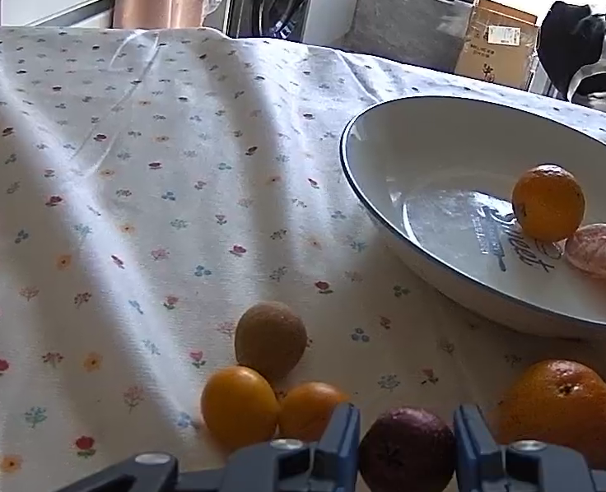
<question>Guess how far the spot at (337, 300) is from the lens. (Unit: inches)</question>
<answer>Approximately 9.6 in.</answer>
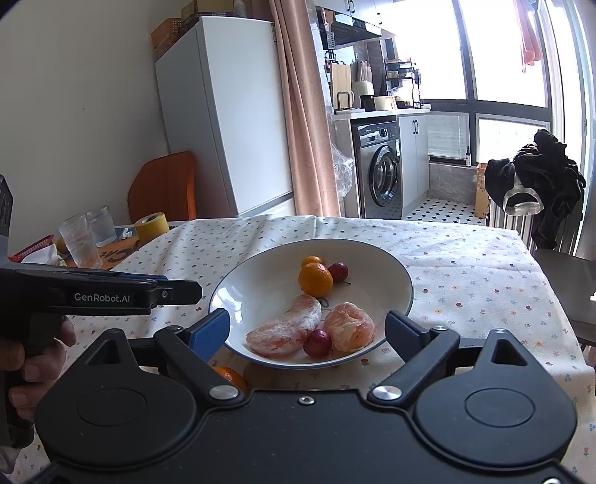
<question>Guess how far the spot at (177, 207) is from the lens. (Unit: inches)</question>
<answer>Approximately 43.2 in.</answer>
